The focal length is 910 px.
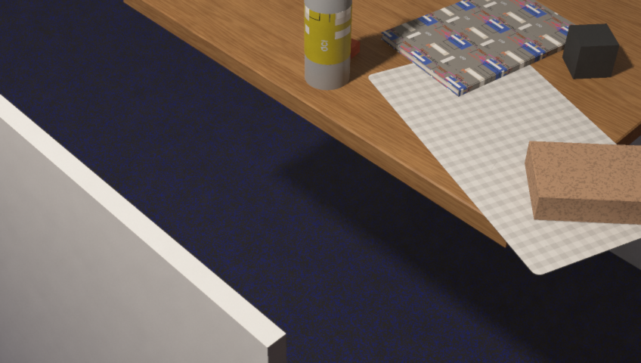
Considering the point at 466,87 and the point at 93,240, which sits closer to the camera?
the point at 93,240

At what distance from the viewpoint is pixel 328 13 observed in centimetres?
111.0

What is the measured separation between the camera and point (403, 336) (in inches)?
74.33

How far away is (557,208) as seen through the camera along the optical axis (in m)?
0.996

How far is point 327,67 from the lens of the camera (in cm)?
116.4

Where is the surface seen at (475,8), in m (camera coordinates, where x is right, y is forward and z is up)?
(0.226, 1.320, 0.251)

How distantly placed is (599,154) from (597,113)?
5.26 inches

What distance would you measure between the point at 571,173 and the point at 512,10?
0.384m

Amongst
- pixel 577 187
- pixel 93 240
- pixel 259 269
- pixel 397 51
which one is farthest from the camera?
pixel 259 269

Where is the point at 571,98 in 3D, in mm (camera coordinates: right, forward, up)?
(325, 1178, 107)

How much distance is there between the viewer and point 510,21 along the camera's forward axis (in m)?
1.295

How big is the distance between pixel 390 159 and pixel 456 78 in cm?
17.3

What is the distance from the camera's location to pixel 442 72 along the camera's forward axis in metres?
1.200

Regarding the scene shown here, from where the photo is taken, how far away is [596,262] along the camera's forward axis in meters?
2.049

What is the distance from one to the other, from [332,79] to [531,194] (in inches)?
12.05

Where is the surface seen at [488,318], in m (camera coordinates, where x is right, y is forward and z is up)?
(0.356, 1.925, -0.291)

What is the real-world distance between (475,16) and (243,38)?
334 millimetres

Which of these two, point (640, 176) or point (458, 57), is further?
point (458, 57)

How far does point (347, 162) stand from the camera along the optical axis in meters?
2.298

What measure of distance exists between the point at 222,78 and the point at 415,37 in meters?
1.365

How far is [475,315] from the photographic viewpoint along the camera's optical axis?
1931 millimetres

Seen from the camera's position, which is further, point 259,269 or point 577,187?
point 259,269

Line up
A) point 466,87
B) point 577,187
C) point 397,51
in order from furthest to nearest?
point 397,51 > point 466,87 > point 577,187
